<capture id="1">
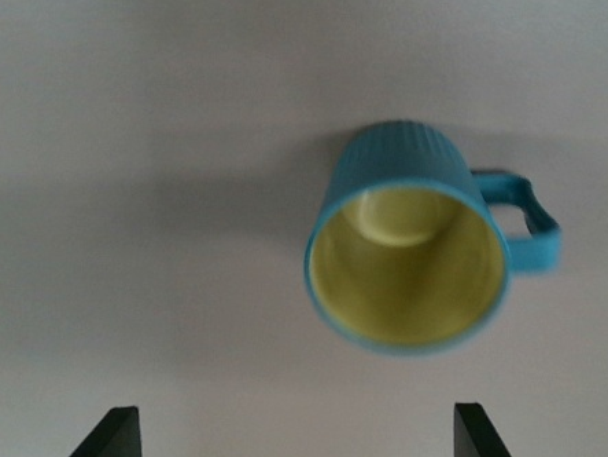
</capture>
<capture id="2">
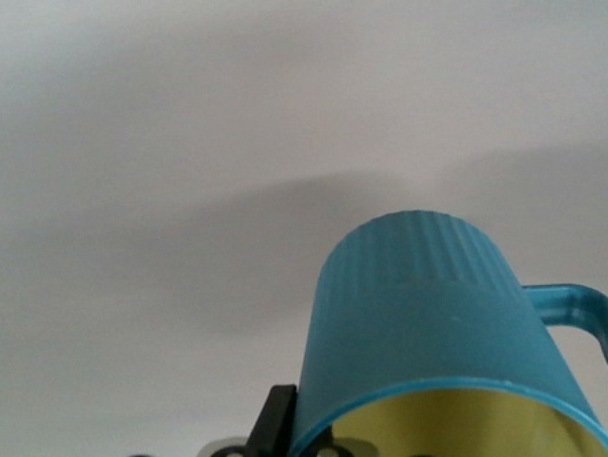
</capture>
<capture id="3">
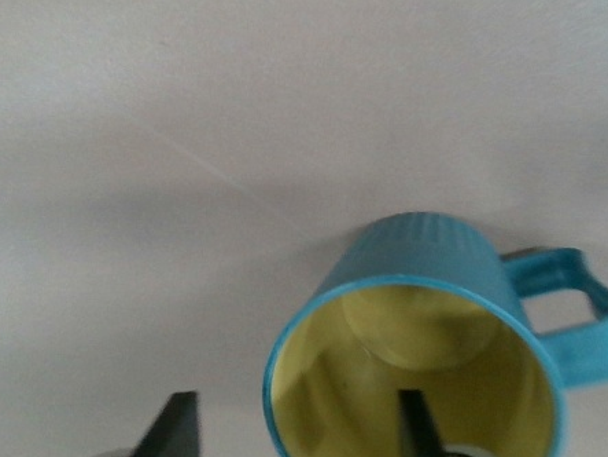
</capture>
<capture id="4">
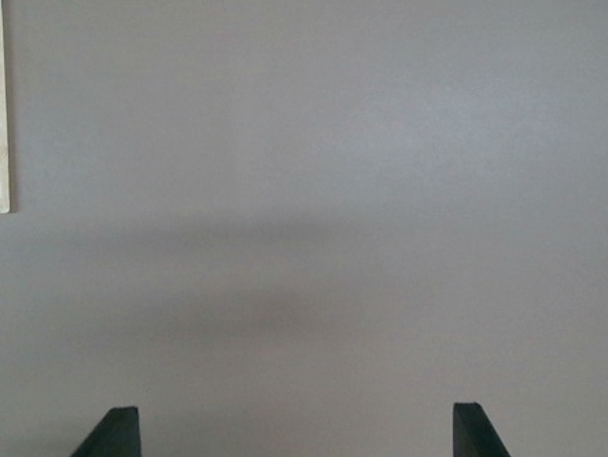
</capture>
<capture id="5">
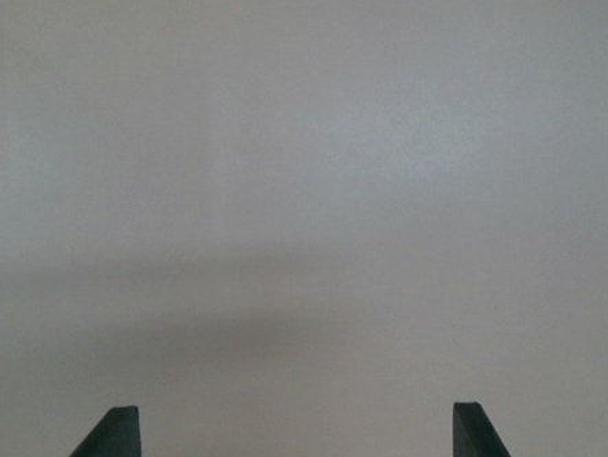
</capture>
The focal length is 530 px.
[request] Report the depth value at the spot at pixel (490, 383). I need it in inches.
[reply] 24.3in
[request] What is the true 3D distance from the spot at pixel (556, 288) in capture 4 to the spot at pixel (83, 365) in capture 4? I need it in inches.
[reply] 21.4in
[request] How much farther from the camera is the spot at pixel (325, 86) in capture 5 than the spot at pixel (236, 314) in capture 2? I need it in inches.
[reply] 10.8in
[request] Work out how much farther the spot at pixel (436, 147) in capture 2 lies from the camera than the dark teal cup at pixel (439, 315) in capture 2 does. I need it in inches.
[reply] 5.5in
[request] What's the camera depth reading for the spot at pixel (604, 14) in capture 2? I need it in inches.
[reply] 9.3in
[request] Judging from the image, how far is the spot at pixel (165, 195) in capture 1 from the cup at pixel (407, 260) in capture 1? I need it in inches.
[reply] 5.8in
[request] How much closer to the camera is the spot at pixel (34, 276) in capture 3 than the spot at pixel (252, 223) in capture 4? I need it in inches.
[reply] 12.1in
